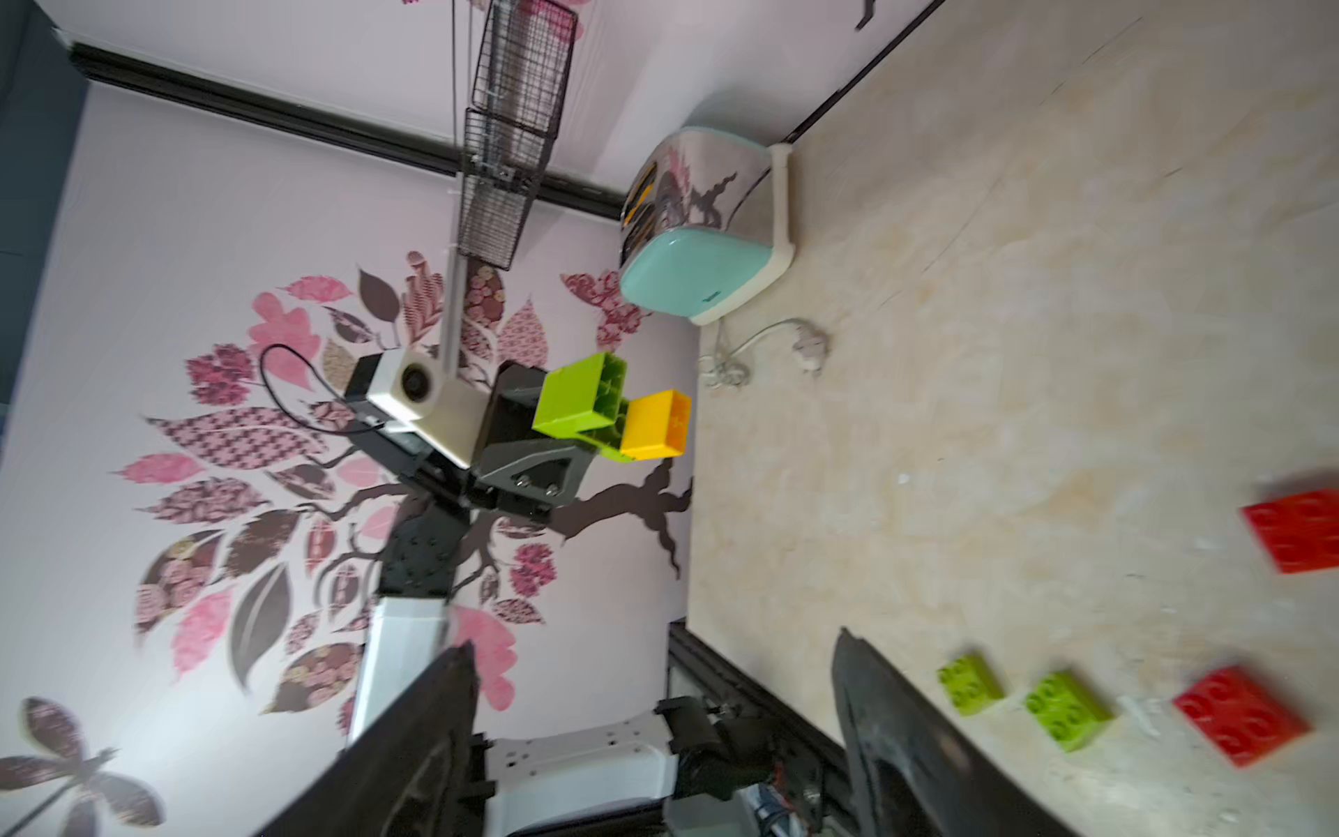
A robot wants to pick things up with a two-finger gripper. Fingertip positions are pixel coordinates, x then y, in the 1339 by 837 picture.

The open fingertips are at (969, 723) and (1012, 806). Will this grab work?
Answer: No

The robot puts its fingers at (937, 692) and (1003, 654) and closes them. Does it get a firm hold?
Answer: Yes

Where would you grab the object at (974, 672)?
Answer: [[957, 649], [994, 723]]

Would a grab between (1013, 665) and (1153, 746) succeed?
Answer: Yes

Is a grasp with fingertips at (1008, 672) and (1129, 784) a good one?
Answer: Yes

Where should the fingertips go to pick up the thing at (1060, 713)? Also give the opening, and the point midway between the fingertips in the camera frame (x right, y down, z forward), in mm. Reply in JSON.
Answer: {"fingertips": [[1049, 637], [1102, 797]], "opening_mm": 84, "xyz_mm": [278, 192, 310]}

